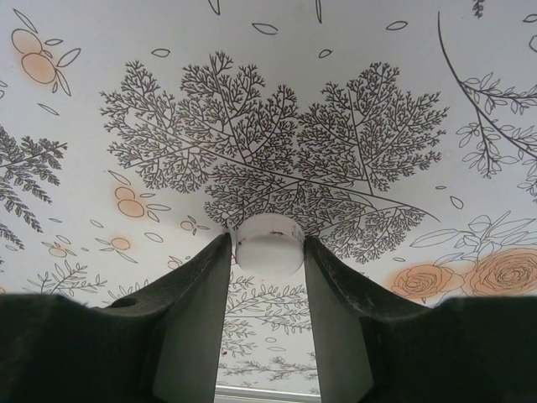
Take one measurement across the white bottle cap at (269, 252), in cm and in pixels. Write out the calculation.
Actual size ~ 2.9 cm
Edges: (269, 213), (269, 278)
Apparent size = 278 - 213 = 65 px
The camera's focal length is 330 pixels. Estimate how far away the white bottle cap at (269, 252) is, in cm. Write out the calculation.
Depth = focal length * actual size / apparent size = 330 * 2.9 / 65 = 14.7 cm
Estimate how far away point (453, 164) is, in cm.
12.3
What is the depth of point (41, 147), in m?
0.124
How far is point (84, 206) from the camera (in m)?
0.141
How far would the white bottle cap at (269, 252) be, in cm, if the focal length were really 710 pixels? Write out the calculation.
Depth = focal length * actual size / apparent size = 710 * 2.9 / 65 = 31.7 cm
